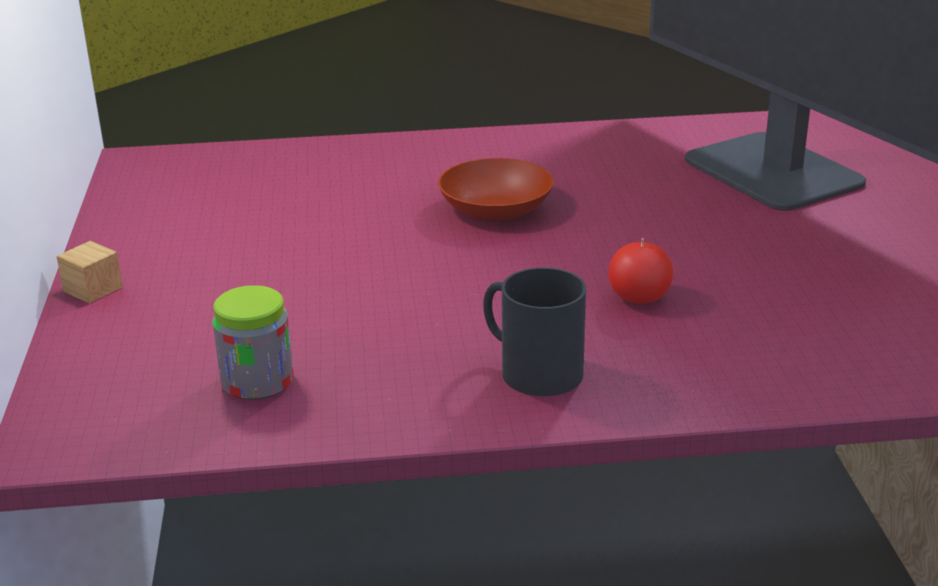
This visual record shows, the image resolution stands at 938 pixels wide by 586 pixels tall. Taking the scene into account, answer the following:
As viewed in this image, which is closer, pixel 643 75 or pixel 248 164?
pixel 248 164

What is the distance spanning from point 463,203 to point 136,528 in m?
0.80

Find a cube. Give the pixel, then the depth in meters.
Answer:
(89, 272), 1.500 meters

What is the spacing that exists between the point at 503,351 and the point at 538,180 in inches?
17.87

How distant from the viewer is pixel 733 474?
233.5cm

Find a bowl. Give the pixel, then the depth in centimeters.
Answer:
(495, 187), 176.1 centimeters

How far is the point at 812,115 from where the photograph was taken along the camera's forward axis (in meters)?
2.00

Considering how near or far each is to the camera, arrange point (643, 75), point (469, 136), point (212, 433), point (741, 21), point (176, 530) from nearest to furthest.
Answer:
point (212, 433)
point (741, 21)
point (469, 136)
point (176, 530)
point (643, 75)

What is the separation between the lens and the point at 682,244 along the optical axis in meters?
1.62

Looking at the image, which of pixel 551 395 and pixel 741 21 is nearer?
pixel 551 395

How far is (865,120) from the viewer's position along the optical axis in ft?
5.34

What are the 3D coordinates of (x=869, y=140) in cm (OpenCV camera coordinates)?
(60.3, -23.0, 191.0)

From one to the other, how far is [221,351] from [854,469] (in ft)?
4.59

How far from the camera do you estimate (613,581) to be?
6.864 feet

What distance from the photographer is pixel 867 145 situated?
189.3 cm

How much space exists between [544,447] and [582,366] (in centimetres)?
12.7

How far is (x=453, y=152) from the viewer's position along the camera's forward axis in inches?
74.61

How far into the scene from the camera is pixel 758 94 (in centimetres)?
403.5

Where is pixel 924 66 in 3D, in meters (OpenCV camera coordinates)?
(0.546, -0.272, 1.522)
